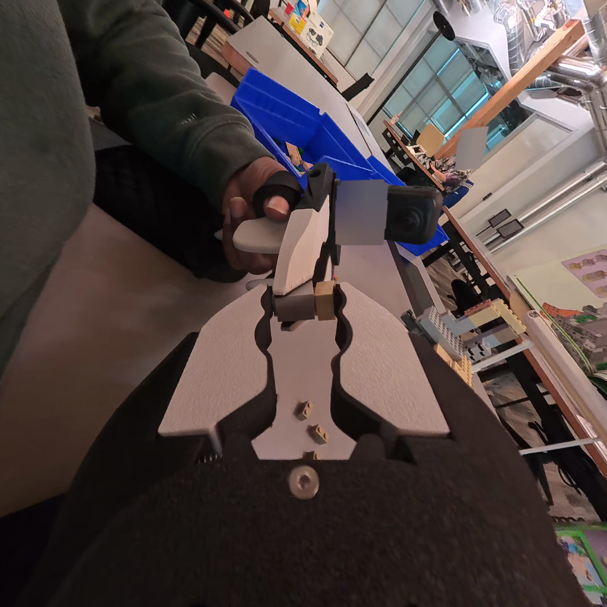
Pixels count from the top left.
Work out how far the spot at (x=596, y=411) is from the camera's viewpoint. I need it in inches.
Roughly 12.4 inches.

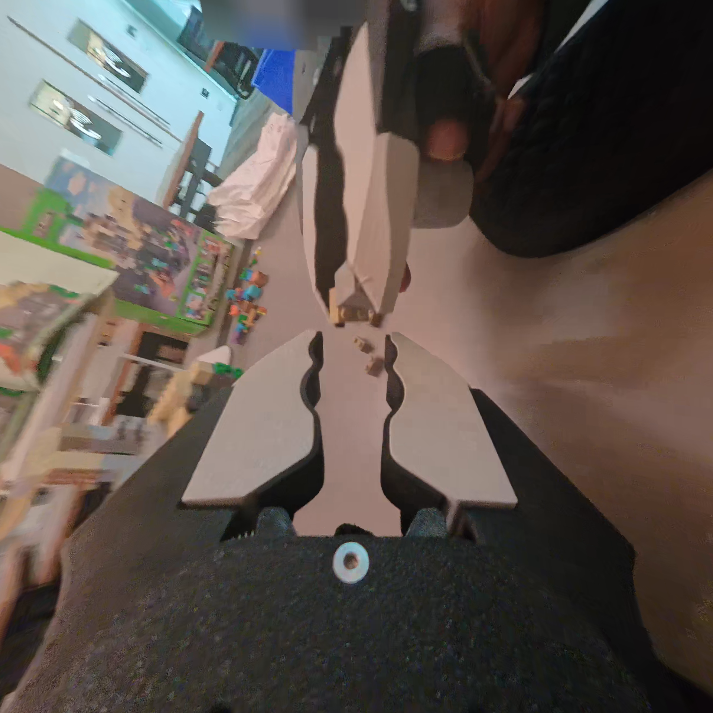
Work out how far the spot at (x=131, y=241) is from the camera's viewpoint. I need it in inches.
Roughly 19.6 inches.

